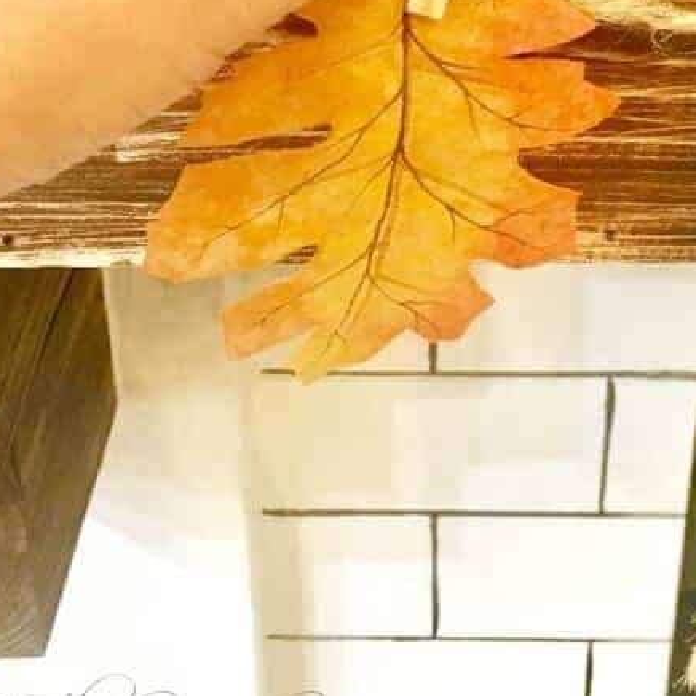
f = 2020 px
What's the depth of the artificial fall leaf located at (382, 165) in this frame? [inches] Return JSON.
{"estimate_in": 14.9}

